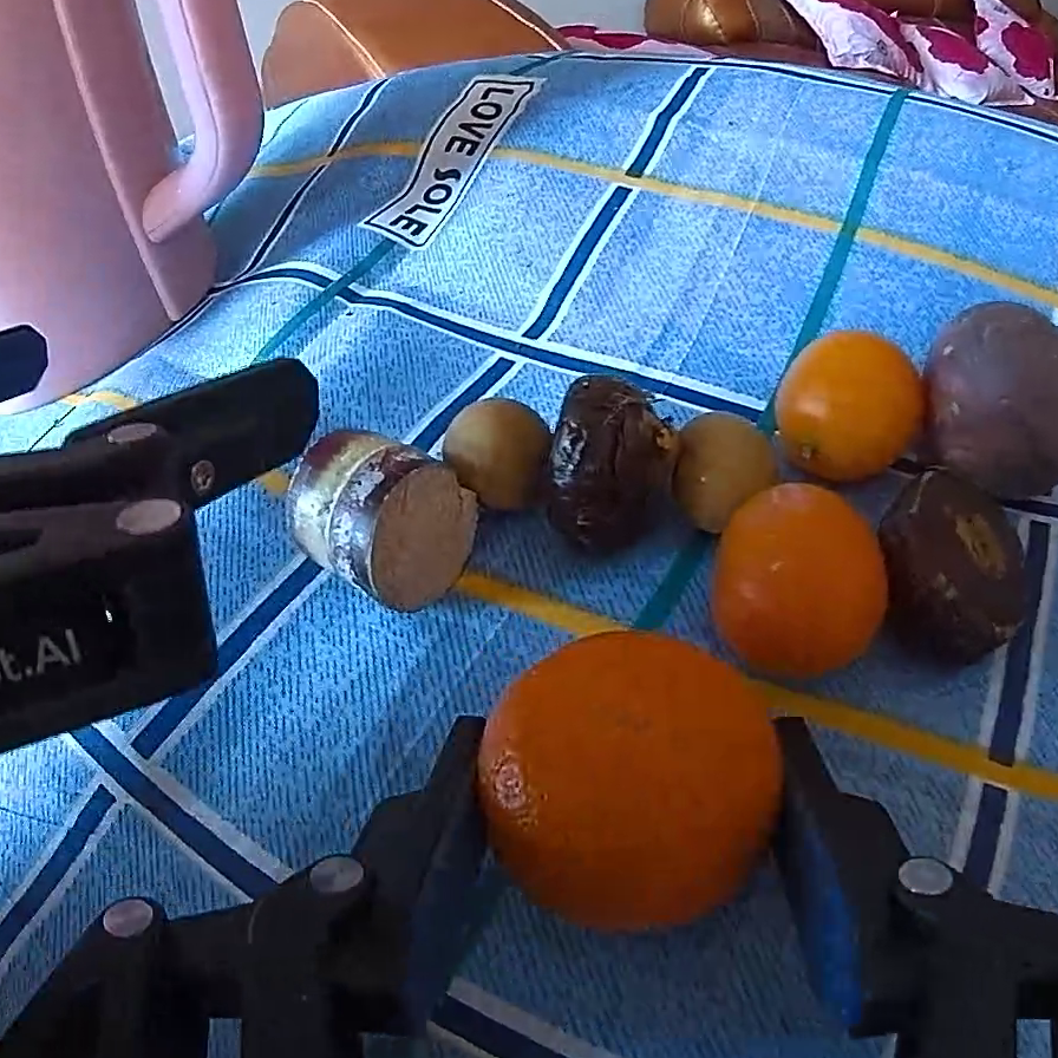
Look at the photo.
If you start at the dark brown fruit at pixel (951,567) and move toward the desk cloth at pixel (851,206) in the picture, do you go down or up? Up
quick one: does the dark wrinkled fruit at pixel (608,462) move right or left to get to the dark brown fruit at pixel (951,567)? Right
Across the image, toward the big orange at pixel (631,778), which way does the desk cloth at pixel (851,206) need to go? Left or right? Left
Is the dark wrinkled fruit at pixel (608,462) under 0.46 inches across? No
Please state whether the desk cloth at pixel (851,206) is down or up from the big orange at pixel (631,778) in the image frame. Up
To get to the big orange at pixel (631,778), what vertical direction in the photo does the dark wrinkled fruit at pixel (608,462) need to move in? Down
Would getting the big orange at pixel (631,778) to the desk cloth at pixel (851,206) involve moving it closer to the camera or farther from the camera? Farther
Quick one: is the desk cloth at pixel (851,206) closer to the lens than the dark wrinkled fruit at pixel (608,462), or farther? Farther
